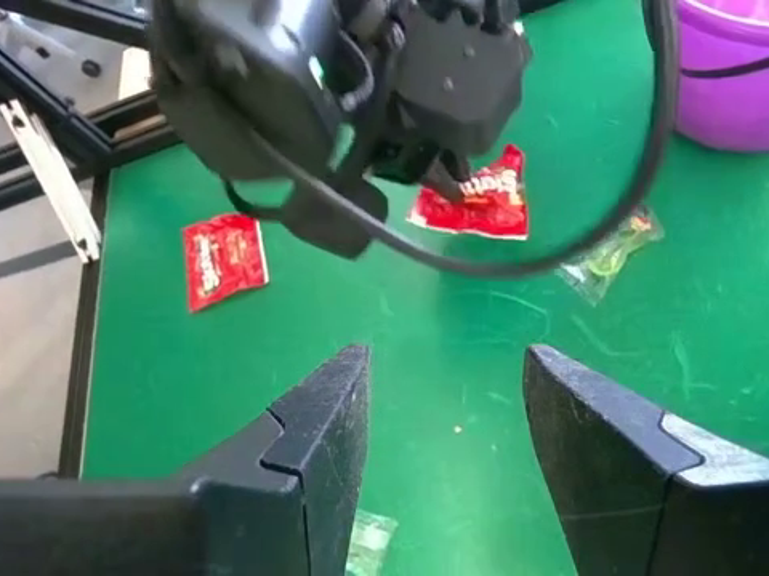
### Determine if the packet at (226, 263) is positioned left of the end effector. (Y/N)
Y

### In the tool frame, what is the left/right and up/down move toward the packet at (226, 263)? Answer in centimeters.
left by 16.6 centimeters, then down by 8.2 centimeters

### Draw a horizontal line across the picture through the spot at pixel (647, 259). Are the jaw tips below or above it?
below

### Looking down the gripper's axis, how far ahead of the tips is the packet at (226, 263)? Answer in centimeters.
roughly 32.5 centimeters

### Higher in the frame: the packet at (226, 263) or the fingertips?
the packet at (226, 263)

